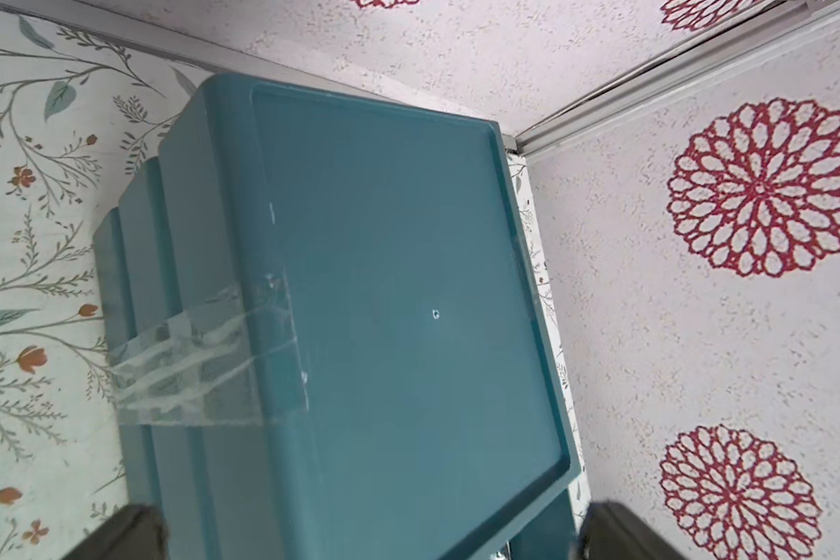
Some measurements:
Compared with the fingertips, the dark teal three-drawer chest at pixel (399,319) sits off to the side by 0.6 cm to the right.
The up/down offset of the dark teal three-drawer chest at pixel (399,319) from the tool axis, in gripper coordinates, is 2.5 cm down.
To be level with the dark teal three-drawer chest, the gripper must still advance 11.1 cm.
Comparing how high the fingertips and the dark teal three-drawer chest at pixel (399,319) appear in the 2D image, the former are lower.
